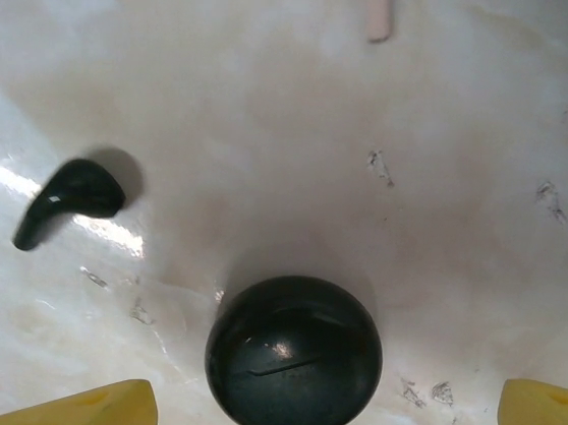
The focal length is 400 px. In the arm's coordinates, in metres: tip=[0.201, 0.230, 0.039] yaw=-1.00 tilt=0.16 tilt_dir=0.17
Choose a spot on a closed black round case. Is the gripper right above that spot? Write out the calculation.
Closed black round case: pixel (293, 356)
Going straight down, the gripper lands at: (324, 361)
Gap right in the picture ≈ -0.008 m
Gap up in the picture ≈ 0.002 m
Picture right, in the arm's axes = (cos(yaw), sin(yaw)) = (cos(-1.00), sin(-1.00)) = (0.540, -0.841)
Picture up, in the arm's axes = (-sin(yaw), cos(yaw)) = (0.841, 0.540)
Move = gap right * picture right + gap up * picture up = -0.008 * (0.540, -0.841) + 0.002 * (0.841, 0.540) = (-0.003, 0.008) m
New position = tip + move = (0.201, 0.230) + (-0.003, 0.008) = (0.198, 0.238) m
Distance to move = sqrt((-0.003)^2 + 0.008^2) = 0.009 m
Lined up (within 0.02 m)? 0.009 < 0.02, so yes
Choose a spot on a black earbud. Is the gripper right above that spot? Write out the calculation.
Black earbud: pixel (66, 198)
Going straight down, the gripper lands at: (324, 361)
Gap right in the picture ≈ -0.061 m
Gap up in the picture ≈ 0.045 m
Picture right, in the arm's axes = (cos(yaw), sin(yaw)) = (cos(-1.00), sin(-1.00)) = (0.540, -0.841)
Picture up, in the arm's axes = (-sin(yaw), cos(yaw)) = (0.841, 0.540)
Move = gap right * picture right + gap up * picture up = -0.061 * (0.540, -0.841) + 0.045 * (0.841, 0.540) = (0.005, 0.076) m
New position = tip + move = (0.201, 0.230) + (0.005, 0.076) = (0.206, 0.306) m
Distance to move = sqrt(0.005^2 + 0.076^2) = 0.076 m
Lined up (within 0.02 m)? 0.076 >= 0.02, so no
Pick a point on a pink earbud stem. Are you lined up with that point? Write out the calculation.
Pink earbud stem: pixel (379, 18)
Going straight down, the gripper lands at: (324, 361)
Gap right in the picture ≈ 0.015 m
Gap up in the picture ≈ 0.086 m
Picture right, in the arm's axes = (cos(yaw), sin(yaw)) = (cos(-1.00), sin(-1.00)) = (0.540, -0.841)
Picture up, in the arm's axes = (-sin(yaw), cos(yaw)) = (0.841, 0.540)
Move = gap right * picture right + gap up * picture up = 0.015 * (0.540, -0.841) + 0.086 * (0.841, 0.540) = (0.080, 0.034) m
New position = tip + move = (0.201, 0.230) + (0.080, 0.034) = (0.281, 0.264) m
Distance to move = sqrt(0.080^2 + 0.034^2) = 0.087 m
Lined up (within 0.02 m)? 0.087 >= 0.02, so no
